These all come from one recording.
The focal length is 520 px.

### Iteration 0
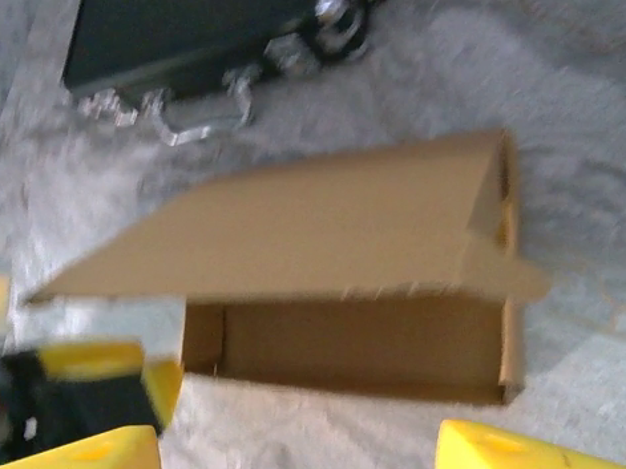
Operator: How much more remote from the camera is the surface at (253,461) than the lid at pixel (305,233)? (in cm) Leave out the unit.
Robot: 12.2

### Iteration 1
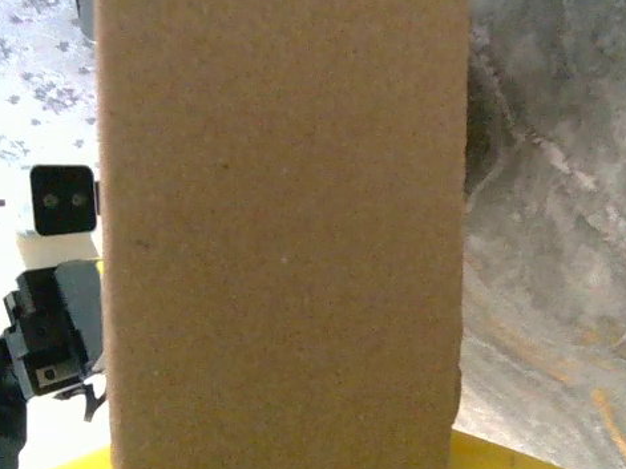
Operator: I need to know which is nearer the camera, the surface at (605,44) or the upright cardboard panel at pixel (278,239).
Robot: upright cardboard panel at pixel (278,239)
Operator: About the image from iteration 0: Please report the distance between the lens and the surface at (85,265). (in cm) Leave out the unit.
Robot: 27.5
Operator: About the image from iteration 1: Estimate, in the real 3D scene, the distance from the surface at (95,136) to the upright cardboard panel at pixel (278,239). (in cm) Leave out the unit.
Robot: 66.9

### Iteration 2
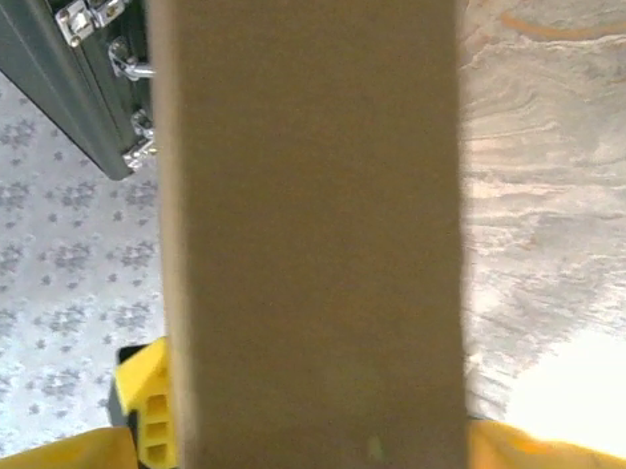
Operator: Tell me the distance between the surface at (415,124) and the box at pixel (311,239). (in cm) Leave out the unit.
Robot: 2.3
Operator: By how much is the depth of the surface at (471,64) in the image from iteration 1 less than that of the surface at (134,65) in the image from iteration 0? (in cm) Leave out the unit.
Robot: 32.1
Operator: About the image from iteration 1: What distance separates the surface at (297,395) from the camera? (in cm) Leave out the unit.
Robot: 5.4
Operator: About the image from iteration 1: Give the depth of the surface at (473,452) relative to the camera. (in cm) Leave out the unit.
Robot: 7.7
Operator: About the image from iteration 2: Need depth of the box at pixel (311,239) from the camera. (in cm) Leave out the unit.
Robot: 7.8
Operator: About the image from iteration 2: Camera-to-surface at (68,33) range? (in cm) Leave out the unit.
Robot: 24.2
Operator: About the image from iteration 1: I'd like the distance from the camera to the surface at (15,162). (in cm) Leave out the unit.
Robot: 61.9
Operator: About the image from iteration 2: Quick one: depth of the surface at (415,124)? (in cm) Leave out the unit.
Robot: 7.9
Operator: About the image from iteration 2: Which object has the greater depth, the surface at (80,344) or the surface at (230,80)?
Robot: surface at (80,344)
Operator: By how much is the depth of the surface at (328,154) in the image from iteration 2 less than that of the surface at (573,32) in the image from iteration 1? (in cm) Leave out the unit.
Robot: 2.1
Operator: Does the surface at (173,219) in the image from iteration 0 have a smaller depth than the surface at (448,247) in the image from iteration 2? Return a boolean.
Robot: false
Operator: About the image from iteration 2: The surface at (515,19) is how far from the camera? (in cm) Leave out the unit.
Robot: 12.7
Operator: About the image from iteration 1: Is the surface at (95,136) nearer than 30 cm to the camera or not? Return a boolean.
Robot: false
